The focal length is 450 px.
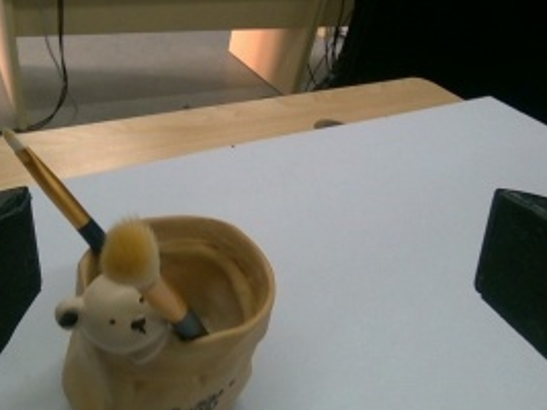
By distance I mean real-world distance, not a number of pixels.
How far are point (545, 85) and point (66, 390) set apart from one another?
4.133 feet

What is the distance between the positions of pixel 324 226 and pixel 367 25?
1291 mm

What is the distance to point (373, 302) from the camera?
0.290 meters

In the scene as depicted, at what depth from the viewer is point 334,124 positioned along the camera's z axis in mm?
506

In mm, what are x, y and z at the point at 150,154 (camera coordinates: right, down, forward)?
(-110, -45, 388)

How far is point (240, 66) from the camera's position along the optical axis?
223.4 centimetres

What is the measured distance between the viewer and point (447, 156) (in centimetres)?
45.9

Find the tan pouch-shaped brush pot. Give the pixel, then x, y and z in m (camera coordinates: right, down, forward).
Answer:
(173, 345), at (-0.034, 0.047, 0.147)

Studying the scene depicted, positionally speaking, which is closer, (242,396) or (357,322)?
(242,396)

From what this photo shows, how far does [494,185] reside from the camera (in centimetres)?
43.7

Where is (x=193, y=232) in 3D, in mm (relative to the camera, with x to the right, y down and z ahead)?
(-37, 13, 201)

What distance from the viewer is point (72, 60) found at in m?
1.939

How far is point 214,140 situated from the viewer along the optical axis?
429 mm

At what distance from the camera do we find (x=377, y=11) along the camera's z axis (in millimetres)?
1428

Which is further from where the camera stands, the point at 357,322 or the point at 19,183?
the point at 19,183

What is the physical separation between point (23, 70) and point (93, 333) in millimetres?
2024

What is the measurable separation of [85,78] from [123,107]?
294mm

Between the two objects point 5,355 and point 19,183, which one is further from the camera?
point 19,183
